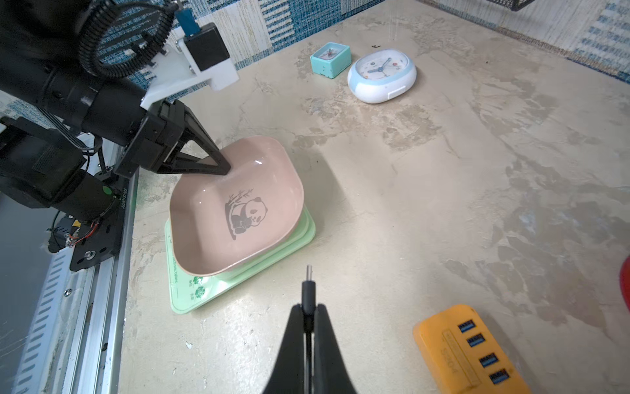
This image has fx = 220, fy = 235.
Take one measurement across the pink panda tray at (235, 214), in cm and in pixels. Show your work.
Actual span: about 16.1 cm
Edges: (172, 237), (296, 172)
Span in pixels = sqrt((296 - 172)^2 + (237 - 172)^2) = 140 px
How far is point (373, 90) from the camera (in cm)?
35.6
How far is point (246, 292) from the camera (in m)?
0.260
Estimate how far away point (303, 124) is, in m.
0.394
